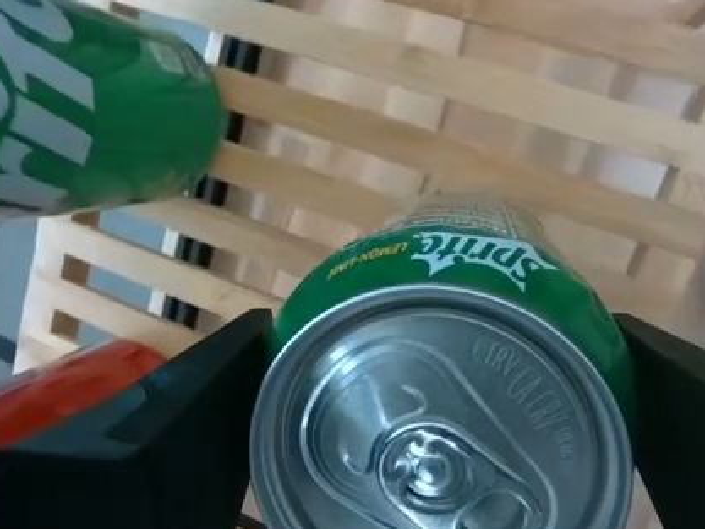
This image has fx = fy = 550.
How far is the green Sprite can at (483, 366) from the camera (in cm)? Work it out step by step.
True size ≈ 5.5 cm
Endpoints: (269, 366), (631, 366)
Size in pixels = 631 − 269 = 362 px
Distance = focal length × true size ÷ size in pixels = 550 × 5.5 ÷ 362 = 8.4 cm
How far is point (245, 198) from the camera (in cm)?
22.1
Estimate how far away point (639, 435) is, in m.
0.087
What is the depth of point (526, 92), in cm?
18.4
